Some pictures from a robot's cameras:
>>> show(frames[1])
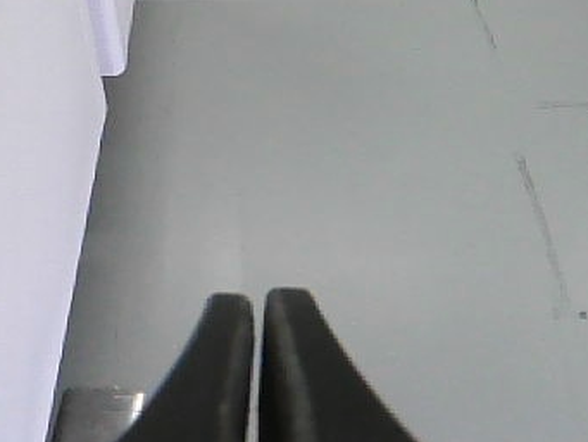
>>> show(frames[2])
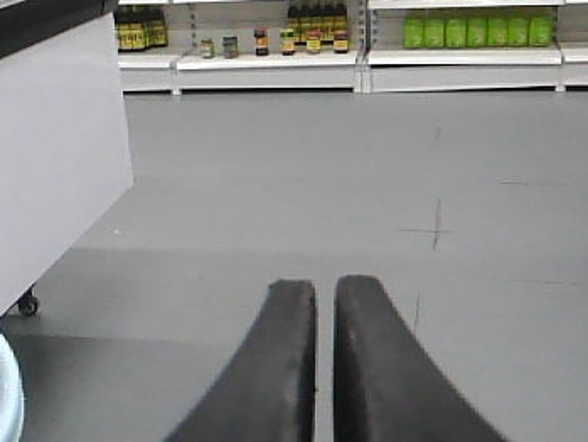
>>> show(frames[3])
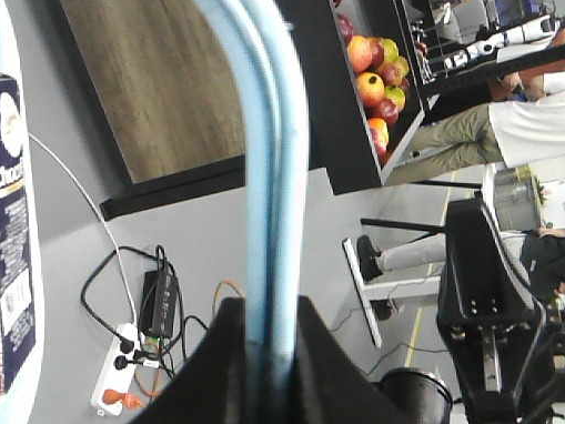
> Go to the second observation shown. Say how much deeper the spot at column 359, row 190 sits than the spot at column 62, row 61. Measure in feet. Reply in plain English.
The spot at column 359, row 190 is 3.7 feet farther back.
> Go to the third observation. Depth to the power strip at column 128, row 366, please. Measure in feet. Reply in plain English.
Around 4.6 feet.
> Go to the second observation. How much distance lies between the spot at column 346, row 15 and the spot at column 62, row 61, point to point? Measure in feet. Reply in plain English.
They're about 8.5 feet apart.
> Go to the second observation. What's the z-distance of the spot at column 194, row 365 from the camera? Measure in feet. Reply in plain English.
I'd estimate 6.2 feet.
